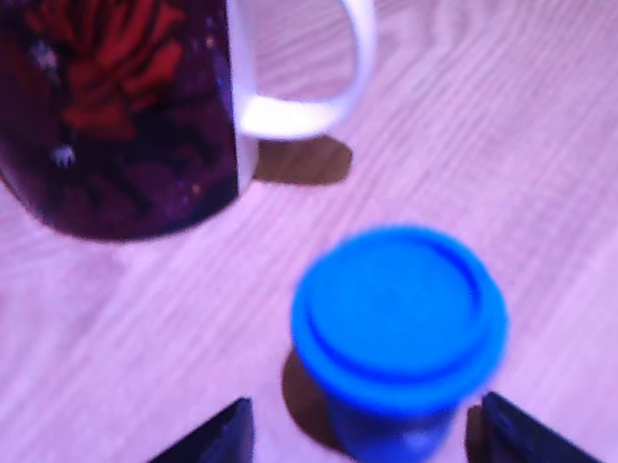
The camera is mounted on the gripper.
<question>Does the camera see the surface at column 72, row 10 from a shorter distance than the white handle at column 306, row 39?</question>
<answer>Yes.</answer>
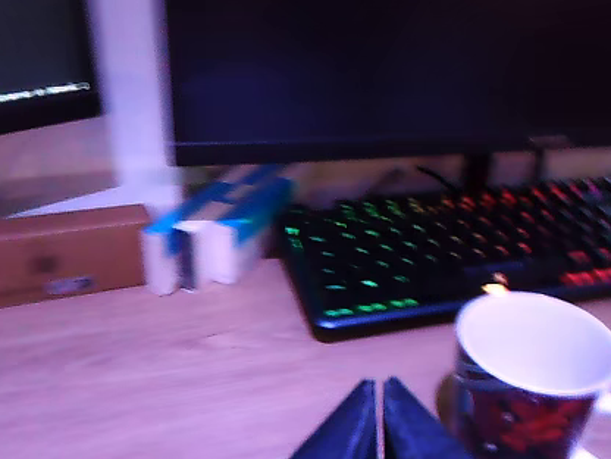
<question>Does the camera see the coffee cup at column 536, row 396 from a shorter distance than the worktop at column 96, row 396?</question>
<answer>Yes.</answer>
